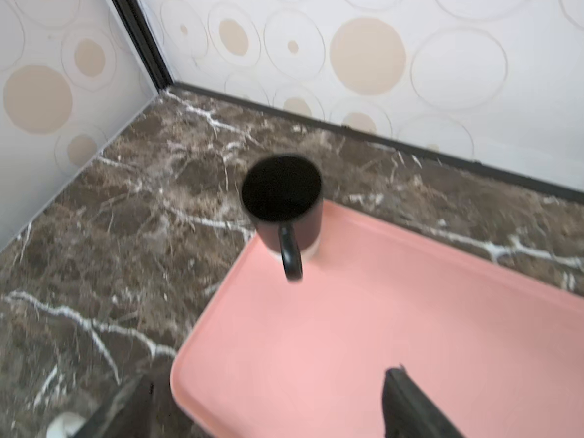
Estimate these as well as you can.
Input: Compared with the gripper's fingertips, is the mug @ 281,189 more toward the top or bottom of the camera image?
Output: The mug @ 281,189 is closer to the top edge than the gripper's fingertips.
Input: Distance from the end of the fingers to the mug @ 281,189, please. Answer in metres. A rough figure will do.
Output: 0.30 metres away.
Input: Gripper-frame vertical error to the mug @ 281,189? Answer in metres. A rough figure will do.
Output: Go 0.07 metres down.
